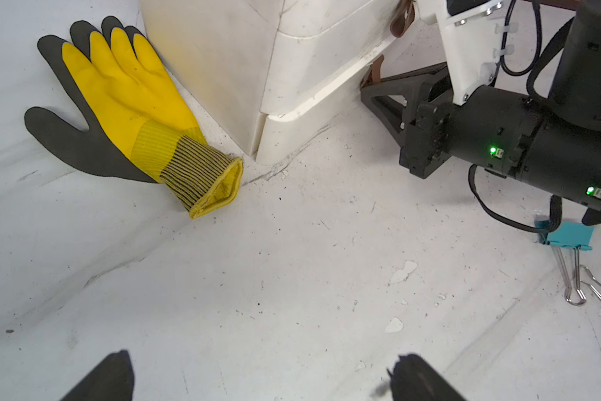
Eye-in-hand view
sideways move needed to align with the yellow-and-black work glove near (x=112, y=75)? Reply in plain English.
14.9 cm left or so.

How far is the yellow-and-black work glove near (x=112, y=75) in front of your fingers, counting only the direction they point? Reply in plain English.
26.1 cm or so.

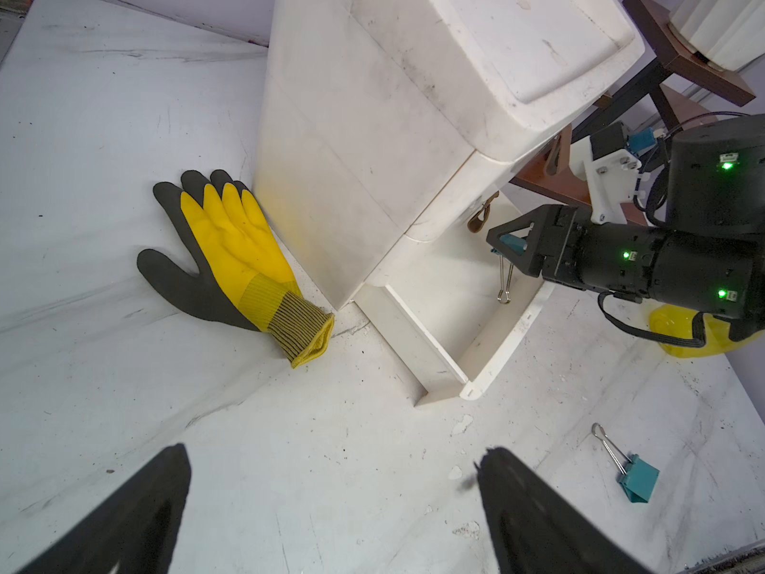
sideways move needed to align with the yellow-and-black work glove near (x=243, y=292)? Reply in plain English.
9.3 cm left or so.

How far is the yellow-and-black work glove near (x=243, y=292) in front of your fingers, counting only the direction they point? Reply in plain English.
21.1 cm or so.

